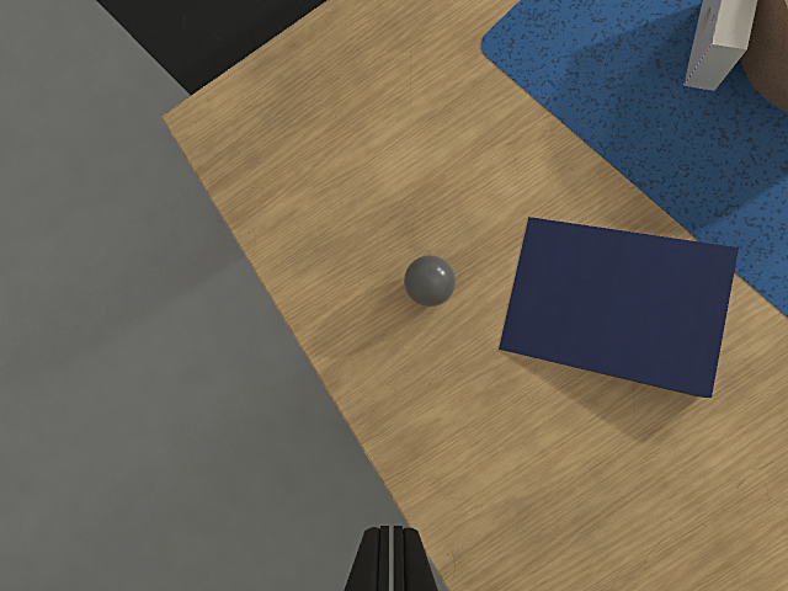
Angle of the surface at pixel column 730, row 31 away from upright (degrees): 90
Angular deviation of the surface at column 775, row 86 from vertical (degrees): 5
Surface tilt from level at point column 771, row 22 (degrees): 87
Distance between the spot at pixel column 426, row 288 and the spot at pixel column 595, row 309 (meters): 0.127
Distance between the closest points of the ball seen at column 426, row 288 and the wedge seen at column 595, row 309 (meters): 0.045
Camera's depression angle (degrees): 78
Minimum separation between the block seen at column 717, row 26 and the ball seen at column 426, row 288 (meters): 0.234
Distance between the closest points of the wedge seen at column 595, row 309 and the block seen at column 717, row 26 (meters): 0.129
